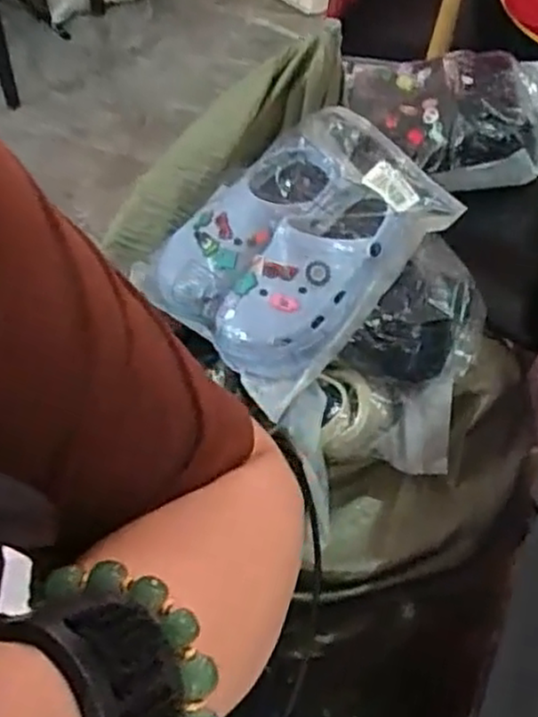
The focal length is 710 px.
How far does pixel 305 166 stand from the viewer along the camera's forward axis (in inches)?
30.26

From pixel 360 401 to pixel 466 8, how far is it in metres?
0.794

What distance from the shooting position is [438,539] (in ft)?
2.600

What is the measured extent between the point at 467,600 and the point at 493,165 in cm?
57.1

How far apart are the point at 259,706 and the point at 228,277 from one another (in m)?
0.400

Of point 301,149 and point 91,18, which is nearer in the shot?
point 301,149

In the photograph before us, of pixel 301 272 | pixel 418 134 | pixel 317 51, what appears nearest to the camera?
pixel 301 272

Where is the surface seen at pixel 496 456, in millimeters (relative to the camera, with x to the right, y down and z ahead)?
(288, 124, 884)

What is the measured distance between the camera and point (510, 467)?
35.10 inches

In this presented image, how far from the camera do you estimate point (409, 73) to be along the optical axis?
3.325ft

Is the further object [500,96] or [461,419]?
[500,96]

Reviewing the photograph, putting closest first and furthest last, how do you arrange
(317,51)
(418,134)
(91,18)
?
(317,51)
(418,134)
(91,18)

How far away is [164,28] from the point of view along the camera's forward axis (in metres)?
1.927

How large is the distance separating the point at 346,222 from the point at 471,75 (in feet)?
1.357

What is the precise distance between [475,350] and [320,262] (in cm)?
26.9

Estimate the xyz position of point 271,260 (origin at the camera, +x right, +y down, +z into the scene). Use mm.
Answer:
(4, -100, 721)

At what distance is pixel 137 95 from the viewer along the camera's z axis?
73.00 inches

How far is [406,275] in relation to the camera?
80.5 centimetres

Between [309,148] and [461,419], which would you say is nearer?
[309,148]

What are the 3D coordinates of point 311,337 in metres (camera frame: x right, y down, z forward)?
(0.044, -0.021, 0.714)

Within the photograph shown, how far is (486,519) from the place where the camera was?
86.7cm

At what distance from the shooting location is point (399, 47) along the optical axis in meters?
1.234

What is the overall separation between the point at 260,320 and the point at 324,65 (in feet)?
1.059
